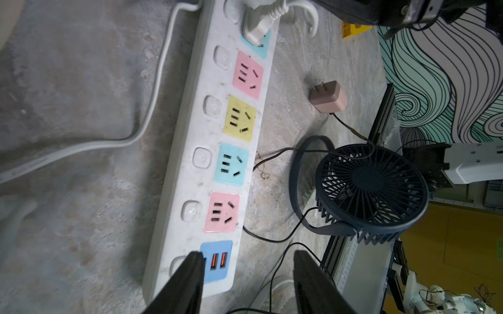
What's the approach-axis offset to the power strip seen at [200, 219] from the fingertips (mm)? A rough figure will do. 48 millimeters.
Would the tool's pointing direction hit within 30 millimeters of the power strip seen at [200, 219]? No.
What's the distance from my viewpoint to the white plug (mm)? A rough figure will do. 154 millimeters.
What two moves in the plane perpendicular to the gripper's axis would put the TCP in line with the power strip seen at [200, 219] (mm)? 41 millimeters to the left, then 21 millimeters down.
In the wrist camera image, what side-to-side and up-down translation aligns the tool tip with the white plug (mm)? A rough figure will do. 11 millimeters to the right, then 123 millimeters up.
